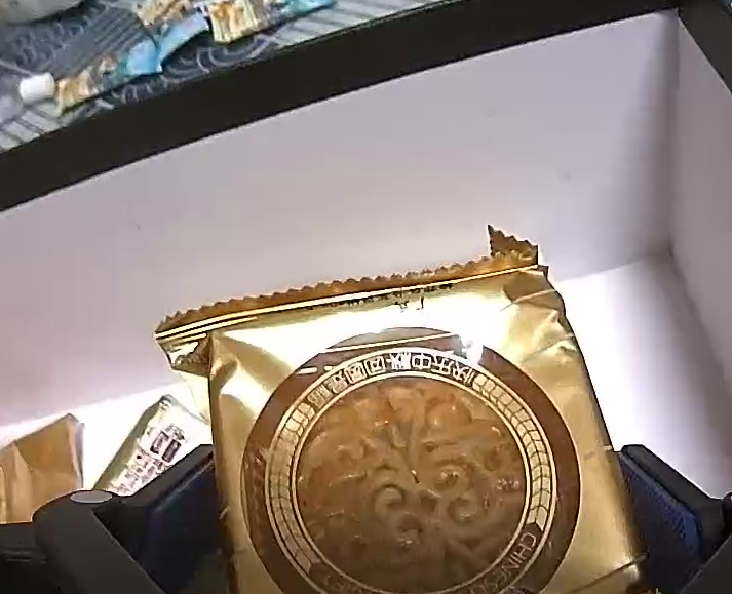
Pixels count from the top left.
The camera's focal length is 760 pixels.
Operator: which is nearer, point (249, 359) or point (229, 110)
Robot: Point (249, 359)
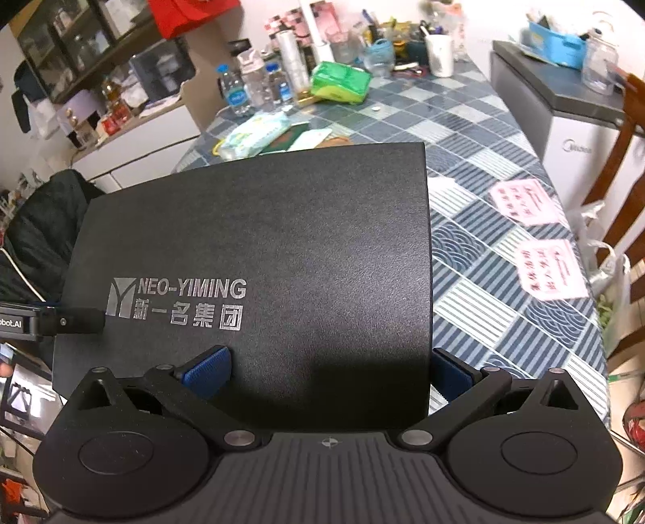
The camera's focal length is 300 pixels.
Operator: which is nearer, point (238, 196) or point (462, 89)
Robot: Point (238, 196)
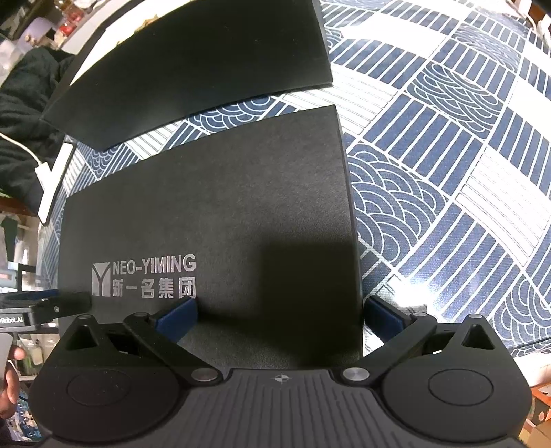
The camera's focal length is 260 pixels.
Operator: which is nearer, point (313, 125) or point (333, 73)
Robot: Point (313, 125)
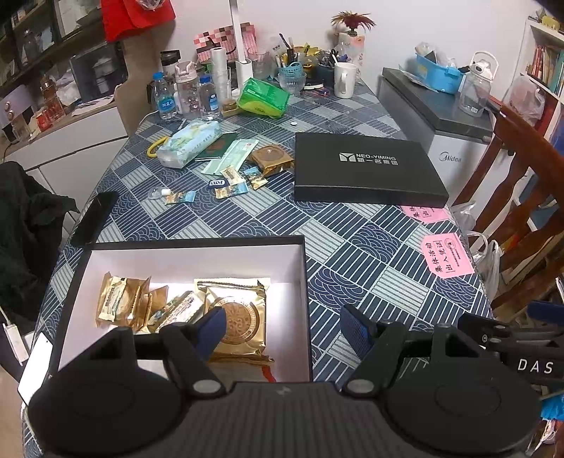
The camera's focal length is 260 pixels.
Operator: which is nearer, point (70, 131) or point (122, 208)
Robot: Point (122, 208)
